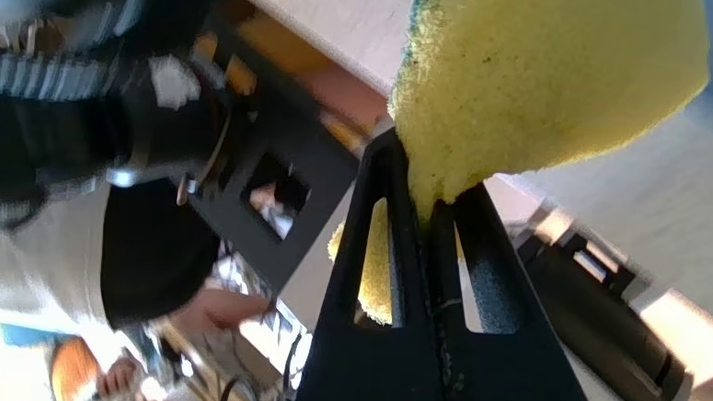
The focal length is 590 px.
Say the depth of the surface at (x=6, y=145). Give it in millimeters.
330 mm

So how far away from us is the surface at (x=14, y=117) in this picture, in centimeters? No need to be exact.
33 cm

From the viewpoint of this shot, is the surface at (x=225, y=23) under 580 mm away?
yes

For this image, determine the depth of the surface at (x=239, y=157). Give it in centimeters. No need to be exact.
47 cm

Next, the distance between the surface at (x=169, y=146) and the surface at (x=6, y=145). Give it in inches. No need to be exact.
5 in

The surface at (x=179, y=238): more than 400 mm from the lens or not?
yes

